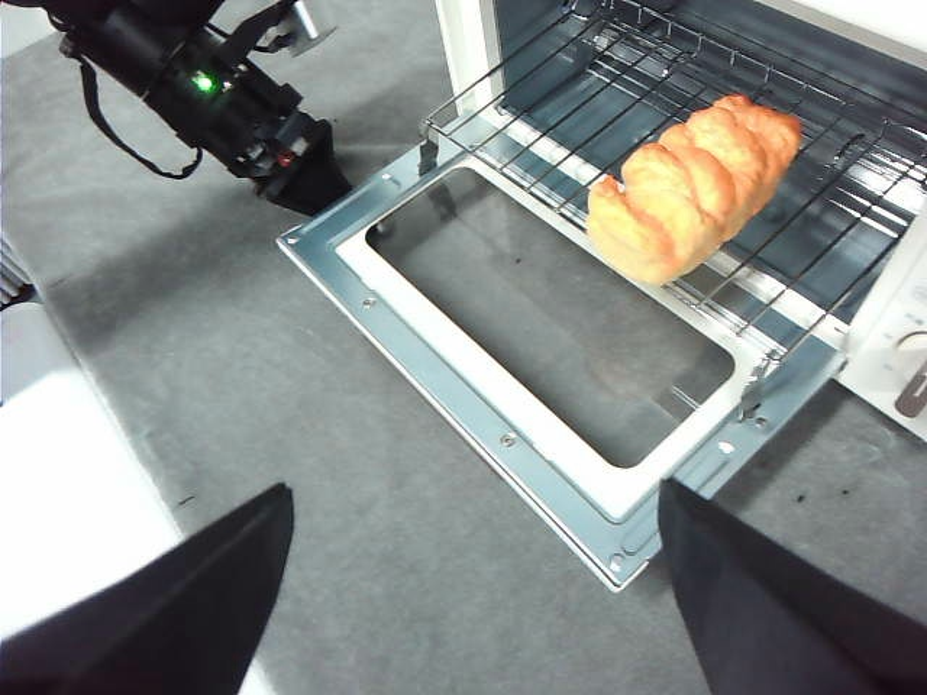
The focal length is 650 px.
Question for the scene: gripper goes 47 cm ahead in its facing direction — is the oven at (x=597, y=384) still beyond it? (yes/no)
no
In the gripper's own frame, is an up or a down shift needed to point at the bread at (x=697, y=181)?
Go up.
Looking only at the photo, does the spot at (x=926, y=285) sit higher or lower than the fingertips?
In the photo, the spot at (x=926, y=285) appears higher than the fingertips.
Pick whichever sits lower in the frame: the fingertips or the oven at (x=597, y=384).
In the frame, the fingertips appear lower than the oven at (x=597, y=384).
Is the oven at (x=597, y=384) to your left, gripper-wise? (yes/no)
no
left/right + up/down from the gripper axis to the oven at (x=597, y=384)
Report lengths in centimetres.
The gripper should go 7.2 cm right and 8.8 cm down.
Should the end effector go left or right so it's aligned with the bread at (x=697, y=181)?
From what I can see, right.
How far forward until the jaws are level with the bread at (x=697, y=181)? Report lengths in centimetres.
19.1 cm ahead.
